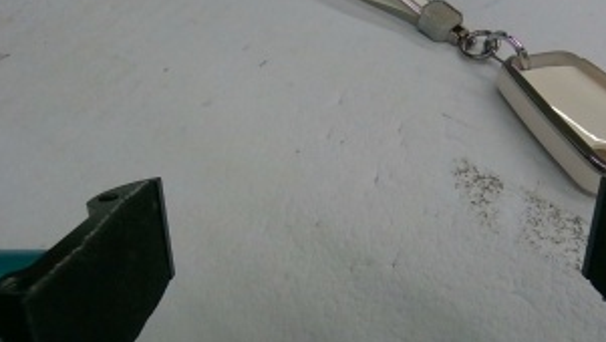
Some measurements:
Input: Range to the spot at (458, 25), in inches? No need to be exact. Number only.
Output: 8
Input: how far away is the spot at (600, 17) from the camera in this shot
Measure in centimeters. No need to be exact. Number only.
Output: 21
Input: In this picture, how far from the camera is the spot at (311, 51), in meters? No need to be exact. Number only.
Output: 0.20
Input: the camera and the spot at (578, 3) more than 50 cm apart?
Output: no
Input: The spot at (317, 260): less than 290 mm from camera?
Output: yes
